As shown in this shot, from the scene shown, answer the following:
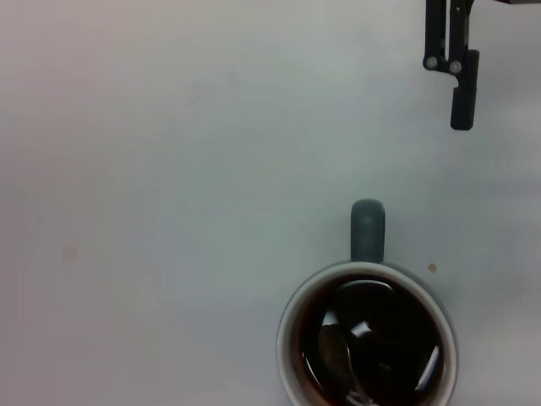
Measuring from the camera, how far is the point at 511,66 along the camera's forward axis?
0.332 metres

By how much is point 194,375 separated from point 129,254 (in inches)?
3.77

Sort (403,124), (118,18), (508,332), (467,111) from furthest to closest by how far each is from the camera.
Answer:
1. (118,18)
2. (403,124)
3. (508,332)
4. (467,111)

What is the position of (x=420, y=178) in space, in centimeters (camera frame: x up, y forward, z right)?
(1.7, 33.1, 10.0)

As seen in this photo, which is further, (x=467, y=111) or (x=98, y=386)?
(x=98, y=386)

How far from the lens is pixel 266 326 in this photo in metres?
0.335

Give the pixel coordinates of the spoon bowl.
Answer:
[336, 356]

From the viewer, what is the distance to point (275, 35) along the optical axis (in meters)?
0.374

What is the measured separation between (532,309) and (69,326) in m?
0.301

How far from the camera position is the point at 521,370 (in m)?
0.297

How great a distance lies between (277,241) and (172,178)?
9.0 cm

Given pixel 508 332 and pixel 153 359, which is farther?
pixel 153 359

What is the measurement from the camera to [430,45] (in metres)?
0.225

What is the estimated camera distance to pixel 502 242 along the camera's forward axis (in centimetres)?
31.3

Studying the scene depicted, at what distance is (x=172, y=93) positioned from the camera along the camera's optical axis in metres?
0.385

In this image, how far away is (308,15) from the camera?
37.1cm

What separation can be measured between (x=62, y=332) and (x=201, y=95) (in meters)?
0.197

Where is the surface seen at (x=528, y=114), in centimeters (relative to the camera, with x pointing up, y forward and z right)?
(5.6, 32.4, 16.4)
